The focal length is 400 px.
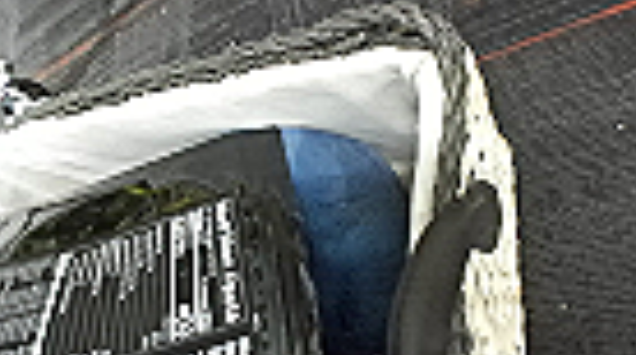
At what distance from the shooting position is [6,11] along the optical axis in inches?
36.37

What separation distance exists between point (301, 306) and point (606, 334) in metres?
0.197

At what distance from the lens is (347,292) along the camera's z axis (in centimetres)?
19.3

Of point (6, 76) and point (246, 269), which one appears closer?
point (246, 269)

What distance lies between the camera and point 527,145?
0.283 m

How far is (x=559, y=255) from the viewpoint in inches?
10.10

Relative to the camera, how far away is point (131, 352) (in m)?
0.160

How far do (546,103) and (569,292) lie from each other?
0.130m

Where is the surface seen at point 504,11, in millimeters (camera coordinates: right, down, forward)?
(147, -130, 316)

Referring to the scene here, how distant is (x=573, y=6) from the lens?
289 mm

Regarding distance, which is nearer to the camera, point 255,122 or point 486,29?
point 255,122

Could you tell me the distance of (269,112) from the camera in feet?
0.746

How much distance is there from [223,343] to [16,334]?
4.13 inches

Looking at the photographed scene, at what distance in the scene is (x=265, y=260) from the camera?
0.175 m

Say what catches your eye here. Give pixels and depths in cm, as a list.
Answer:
- black printed bag (135, 301): 17.6 cm

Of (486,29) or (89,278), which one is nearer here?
(89,278)

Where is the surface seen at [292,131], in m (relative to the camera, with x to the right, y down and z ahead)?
(-0.014, -0.026, 0.231)

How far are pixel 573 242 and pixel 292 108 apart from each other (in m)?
0.199
